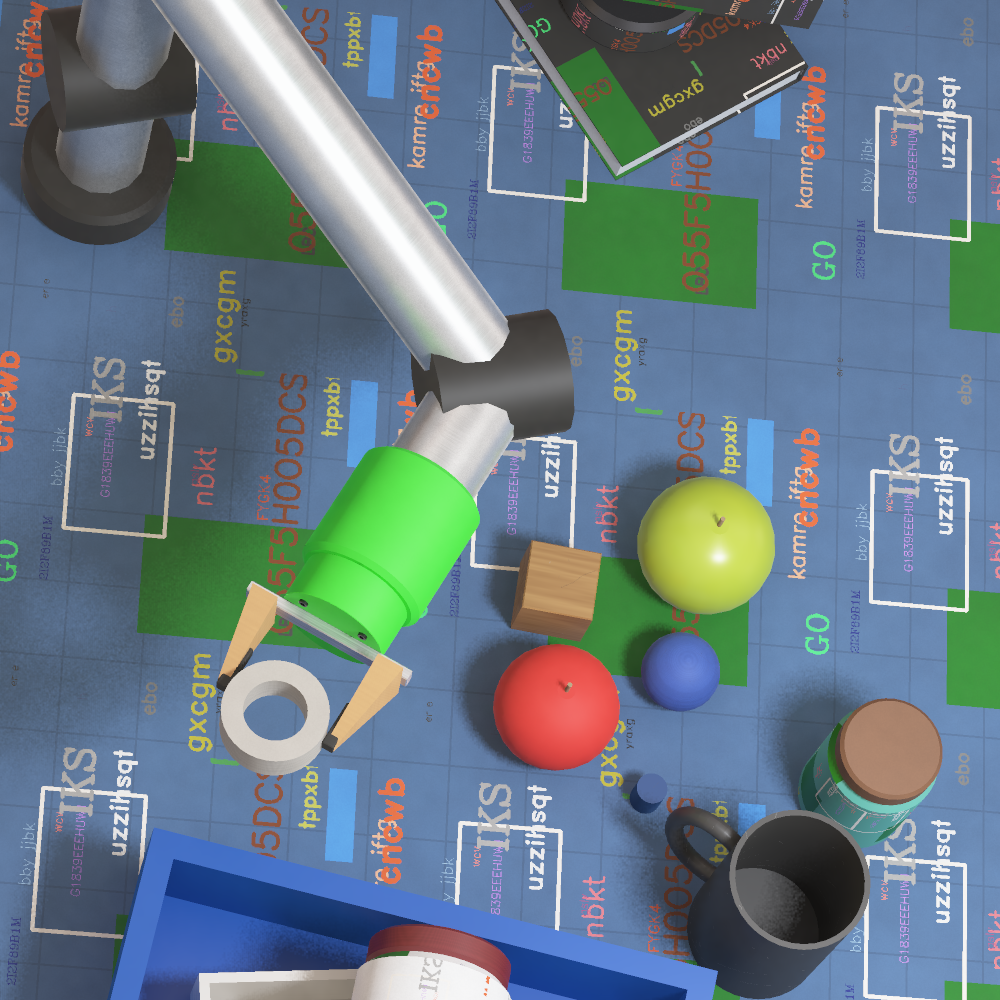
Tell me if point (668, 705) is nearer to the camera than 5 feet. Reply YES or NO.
NO.
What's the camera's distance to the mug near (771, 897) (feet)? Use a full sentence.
The camera is separated from the mug near (771, 897) by 8.0 feet.
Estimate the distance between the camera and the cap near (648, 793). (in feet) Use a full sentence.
In this image, the depth of the cap near (648, 793) is roughly 8.0 feet.
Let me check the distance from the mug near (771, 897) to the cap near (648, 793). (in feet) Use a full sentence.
The estimated distance from the cap near (648, 793) to the mug near (771, 897) is 0.3 feet.
